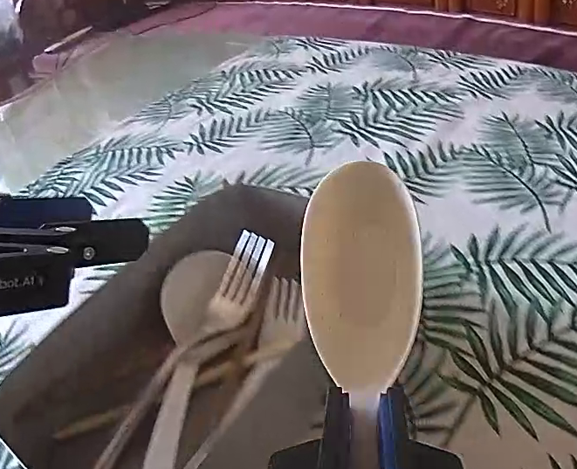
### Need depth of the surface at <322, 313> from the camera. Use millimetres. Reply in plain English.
The depth is 132 mm.

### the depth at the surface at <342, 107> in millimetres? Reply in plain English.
I'd say 528 mm.

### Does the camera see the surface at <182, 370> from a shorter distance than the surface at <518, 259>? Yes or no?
yes

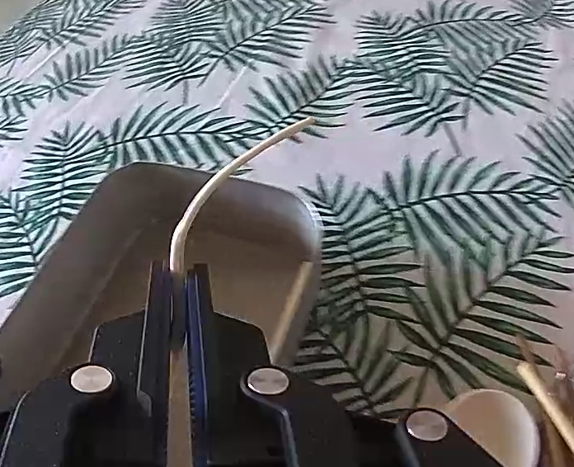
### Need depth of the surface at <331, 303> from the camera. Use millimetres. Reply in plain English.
The depth is 265 mm.

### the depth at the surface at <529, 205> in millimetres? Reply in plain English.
I'd say 291 mm.

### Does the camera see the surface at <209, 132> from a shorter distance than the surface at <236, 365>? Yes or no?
no

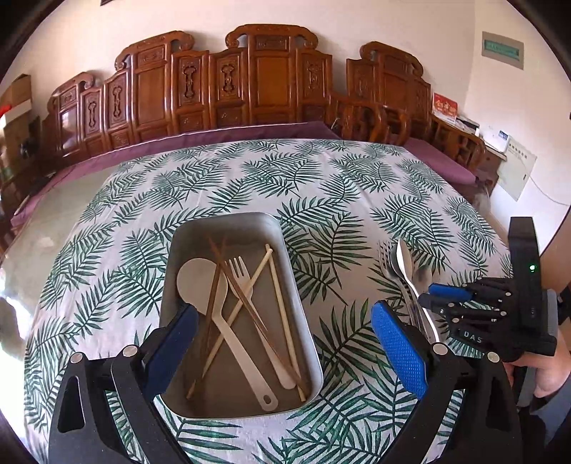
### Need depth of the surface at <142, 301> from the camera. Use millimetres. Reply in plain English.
The depth is 210 mm.

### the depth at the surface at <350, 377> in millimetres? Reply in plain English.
I'd say 166 mm.

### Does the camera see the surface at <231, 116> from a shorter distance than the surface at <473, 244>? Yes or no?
no

